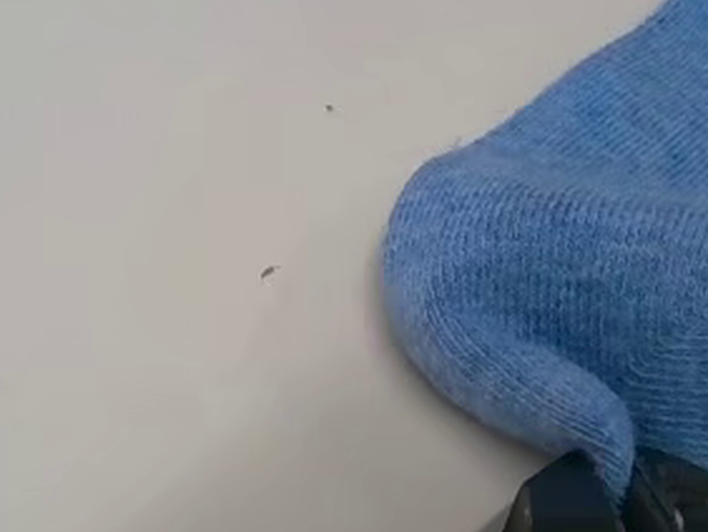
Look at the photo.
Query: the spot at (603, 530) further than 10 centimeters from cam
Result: no
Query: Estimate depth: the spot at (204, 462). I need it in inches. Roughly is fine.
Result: Roughly 4 inches.
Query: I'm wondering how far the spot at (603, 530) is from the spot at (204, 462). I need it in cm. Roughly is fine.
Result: About 4 centimeters apart.
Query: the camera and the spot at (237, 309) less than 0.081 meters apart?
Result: no
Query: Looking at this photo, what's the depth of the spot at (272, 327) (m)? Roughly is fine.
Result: Approximately 0.11 meters.
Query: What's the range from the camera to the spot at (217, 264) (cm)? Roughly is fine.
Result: The depth is 11 centimeters.
